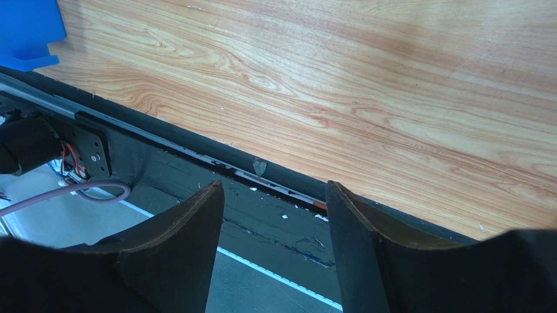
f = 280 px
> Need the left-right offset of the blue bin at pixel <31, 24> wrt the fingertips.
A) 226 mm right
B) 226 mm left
B) 226 mm left
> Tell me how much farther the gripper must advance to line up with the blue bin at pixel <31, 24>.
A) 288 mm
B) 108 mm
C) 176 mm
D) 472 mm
C) 176 mm
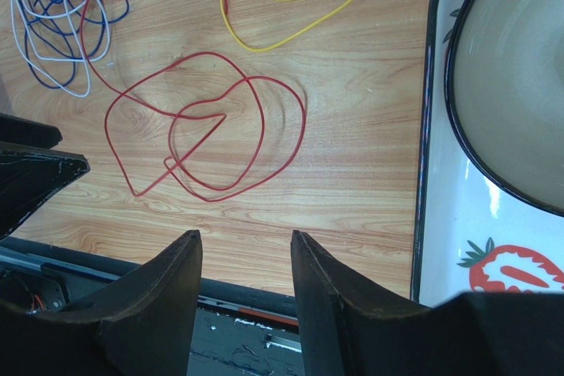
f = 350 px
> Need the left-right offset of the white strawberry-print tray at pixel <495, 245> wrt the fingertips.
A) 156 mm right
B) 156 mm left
A) 156 mm right
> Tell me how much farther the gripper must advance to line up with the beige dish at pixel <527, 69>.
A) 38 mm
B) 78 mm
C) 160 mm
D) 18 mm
B) 78 mm
